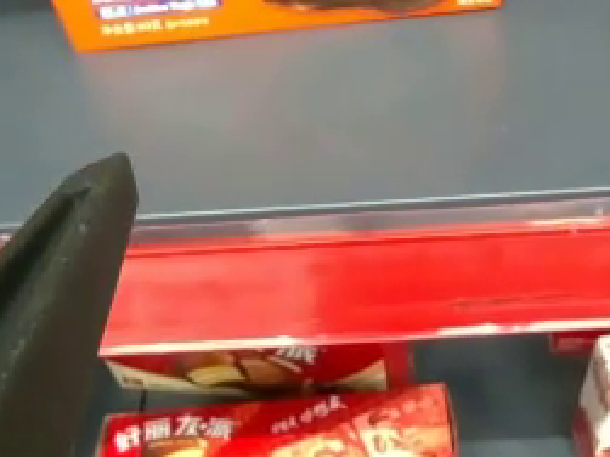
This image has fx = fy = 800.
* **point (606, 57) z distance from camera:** 29.4 centimetres.
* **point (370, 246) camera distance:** 26.0 centimetres.
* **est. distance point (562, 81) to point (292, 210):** 11.4 centimetres.
